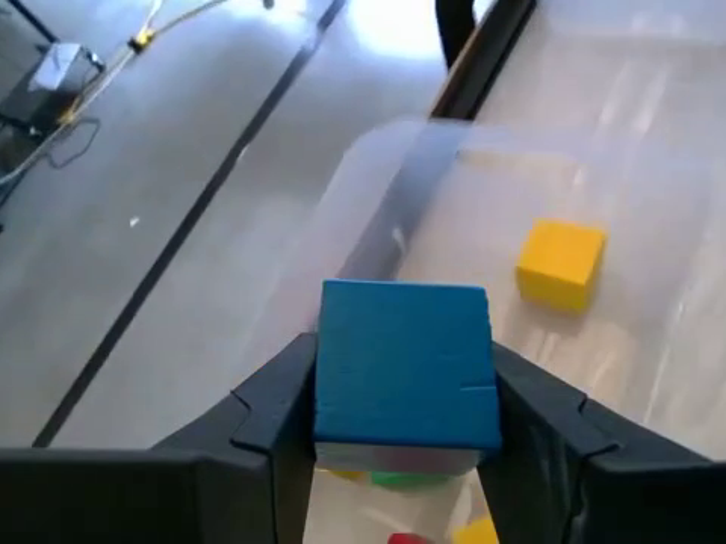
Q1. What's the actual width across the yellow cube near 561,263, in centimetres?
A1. I'd say 3.0 centimetres.

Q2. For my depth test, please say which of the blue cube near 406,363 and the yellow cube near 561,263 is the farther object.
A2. The yellow cube sits farther back.

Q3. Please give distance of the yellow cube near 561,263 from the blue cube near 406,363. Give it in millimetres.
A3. They're about 150 millimetres apart.

